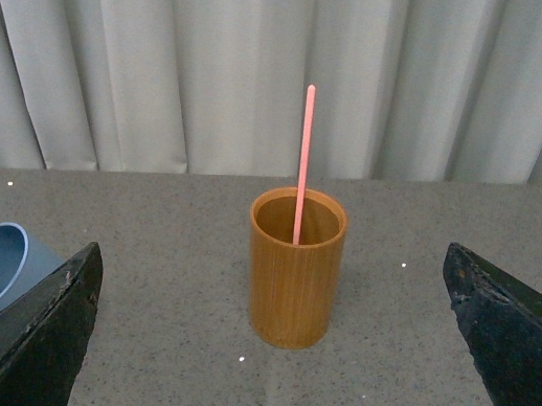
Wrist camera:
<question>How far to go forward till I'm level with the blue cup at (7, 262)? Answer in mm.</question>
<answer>191 millimeters.</answer>
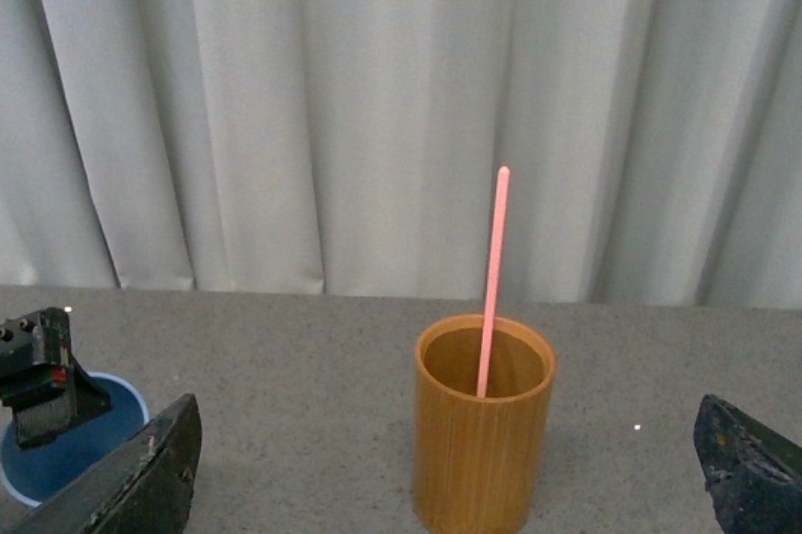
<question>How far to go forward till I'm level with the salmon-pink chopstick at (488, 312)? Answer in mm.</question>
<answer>239 millimeters.</answer>
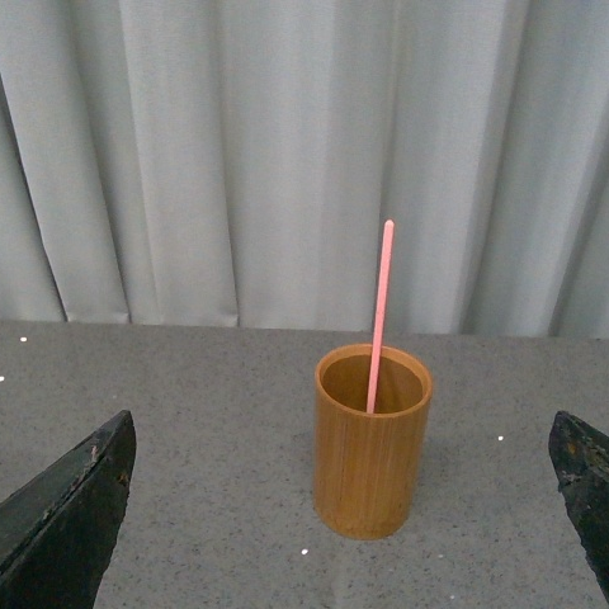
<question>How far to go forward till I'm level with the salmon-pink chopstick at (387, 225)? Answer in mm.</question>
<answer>283 millimeters.</answer>
